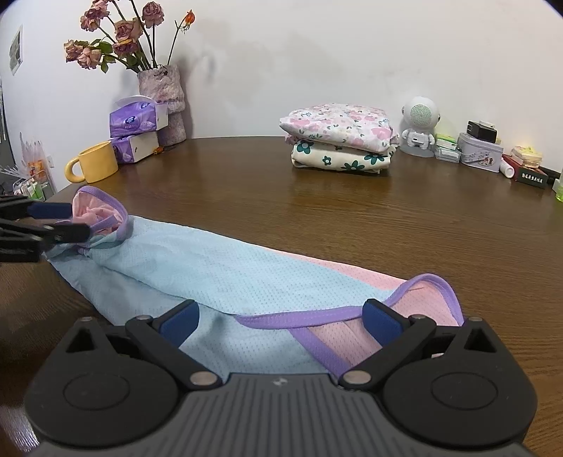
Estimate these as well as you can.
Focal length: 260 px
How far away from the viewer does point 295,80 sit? 22.4 inches.
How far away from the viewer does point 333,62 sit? 20.3 inches.
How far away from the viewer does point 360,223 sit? 11.2 inches.
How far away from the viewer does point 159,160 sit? 22.1 inches.
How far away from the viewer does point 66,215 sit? 8.6 inches.
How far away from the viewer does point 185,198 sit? 14.5 inches.
